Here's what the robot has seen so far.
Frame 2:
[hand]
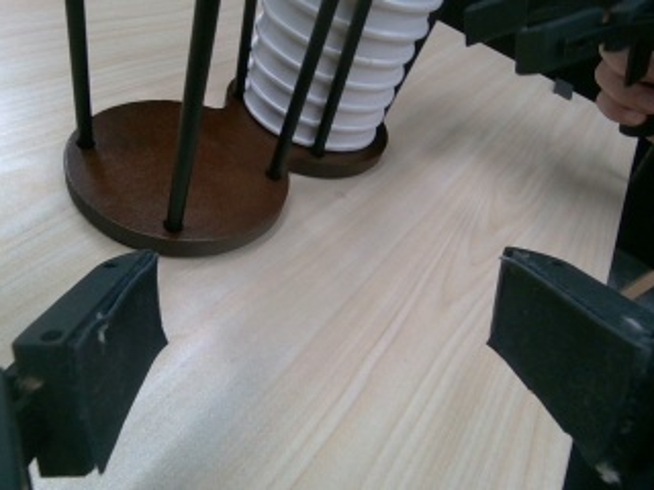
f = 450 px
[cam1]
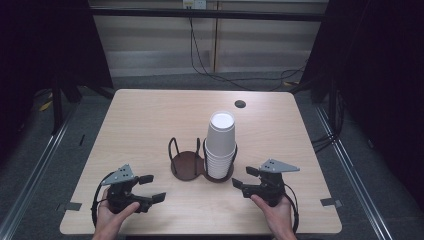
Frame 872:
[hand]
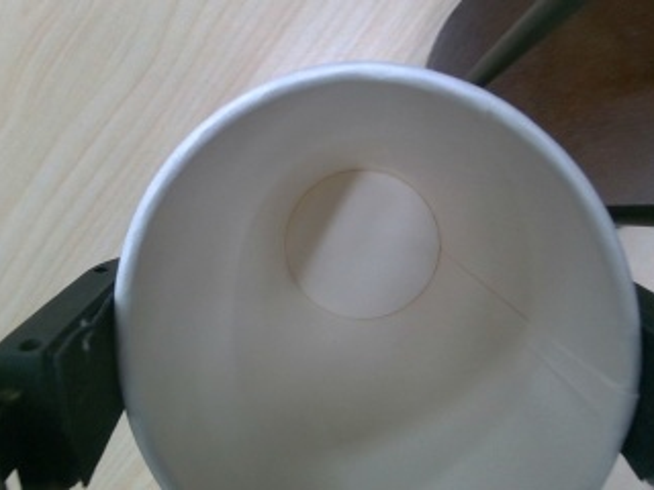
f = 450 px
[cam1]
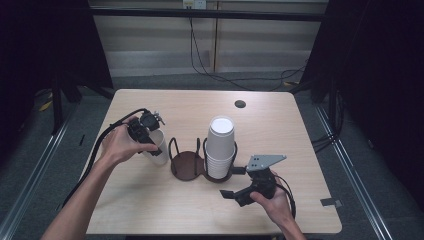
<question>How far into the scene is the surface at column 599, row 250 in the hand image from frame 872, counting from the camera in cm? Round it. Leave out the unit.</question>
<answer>7</answer>
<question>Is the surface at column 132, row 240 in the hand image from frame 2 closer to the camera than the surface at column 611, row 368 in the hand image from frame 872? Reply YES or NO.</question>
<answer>NO</answer>
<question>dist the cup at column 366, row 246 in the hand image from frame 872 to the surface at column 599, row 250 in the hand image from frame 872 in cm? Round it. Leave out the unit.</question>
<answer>10</answer>
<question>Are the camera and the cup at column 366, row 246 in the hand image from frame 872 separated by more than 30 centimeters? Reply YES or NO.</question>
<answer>NO</answer>
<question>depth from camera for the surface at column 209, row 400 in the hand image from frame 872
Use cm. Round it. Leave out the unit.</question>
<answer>9</answer>
